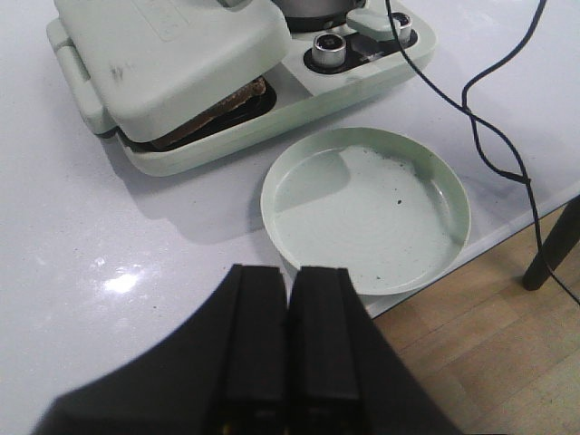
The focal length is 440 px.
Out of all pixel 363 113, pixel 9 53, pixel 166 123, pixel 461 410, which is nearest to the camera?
pixel 166 123

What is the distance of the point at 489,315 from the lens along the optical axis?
45.53 inches

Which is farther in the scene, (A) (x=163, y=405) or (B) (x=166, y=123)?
(B) (x=166, y=123)

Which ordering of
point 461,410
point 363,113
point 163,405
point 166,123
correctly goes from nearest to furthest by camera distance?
point 163,405, point 166,123, point 363,113, point 461,410

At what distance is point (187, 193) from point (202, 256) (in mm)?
72

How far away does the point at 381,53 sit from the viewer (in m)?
0.464

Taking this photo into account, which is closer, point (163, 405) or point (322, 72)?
point (163, 405)

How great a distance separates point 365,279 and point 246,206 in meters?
0.130

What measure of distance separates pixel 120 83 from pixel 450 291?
1068mm

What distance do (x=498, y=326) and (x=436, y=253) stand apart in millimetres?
906

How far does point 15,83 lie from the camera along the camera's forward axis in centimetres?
52.5

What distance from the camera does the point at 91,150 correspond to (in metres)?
0.459

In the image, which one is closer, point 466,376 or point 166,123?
point 166,123

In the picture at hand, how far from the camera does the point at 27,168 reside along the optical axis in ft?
1.461

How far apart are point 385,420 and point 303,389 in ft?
0.046

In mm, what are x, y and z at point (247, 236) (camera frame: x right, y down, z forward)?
(-38, 35, 398)

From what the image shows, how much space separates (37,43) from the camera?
0.574 m

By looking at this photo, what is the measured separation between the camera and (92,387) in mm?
68

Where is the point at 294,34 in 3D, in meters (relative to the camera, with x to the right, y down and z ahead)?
(0.005, -0.176, 0.484)

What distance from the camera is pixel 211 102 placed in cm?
36.9

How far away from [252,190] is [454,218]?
188mm

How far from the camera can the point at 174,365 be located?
0.074 meters

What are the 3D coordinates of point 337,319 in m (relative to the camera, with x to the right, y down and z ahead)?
(0.009, 0.025, 0.090)
